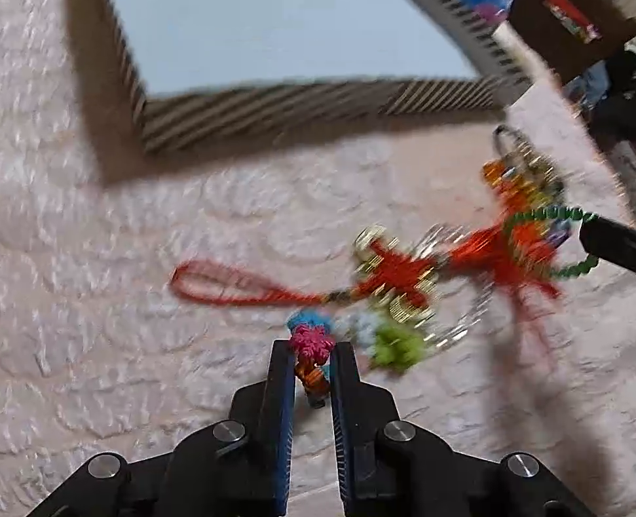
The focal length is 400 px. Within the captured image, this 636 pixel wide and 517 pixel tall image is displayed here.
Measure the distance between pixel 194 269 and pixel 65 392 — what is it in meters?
0.073

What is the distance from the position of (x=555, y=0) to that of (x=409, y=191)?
945 mm

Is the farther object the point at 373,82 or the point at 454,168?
the point at 454,168

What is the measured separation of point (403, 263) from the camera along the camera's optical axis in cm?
19.8

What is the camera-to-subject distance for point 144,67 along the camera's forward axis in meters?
0.193

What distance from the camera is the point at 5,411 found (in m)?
0.108

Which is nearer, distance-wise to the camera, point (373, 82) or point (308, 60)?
point (373, 82)

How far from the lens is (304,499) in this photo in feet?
0.456

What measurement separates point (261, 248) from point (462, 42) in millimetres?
319

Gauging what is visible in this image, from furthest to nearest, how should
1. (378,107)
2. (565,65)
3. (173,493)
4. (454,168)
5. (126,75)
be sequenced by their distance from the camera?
1. (565,65)
2. (454,168)
3. (378,107)
4. (126,75)
5. (173,493)

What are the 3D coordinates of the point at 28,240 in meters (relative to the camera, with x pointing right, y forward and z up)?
(-0.121, 0.137, 0.008)

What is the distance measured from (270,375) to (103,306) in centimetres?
8.3

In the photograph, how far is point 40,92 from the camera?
165 millimetres

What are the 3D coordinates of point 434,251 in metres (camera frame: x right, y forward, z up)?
(0.065, 0.218, 0.004)

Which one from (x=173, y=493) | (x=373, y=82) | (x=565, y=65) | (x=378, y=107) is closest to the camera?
(x=173, y=493)

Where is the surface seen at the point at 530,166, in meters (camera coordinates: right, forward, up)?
(0.175, 0.295, 0.076)

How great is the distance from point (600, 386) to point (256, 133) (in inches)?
11.49

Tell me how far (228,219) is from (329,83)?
0.275 feet

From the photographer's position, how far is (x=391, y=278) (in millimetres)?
192

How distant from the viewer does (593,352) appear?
245 millimetres

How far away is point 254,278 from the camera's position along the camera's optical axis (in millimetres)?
171

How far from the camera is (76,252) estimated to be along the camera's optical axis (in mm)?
144

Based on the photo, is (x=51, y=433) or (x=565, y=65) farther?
(x=565, y=65)
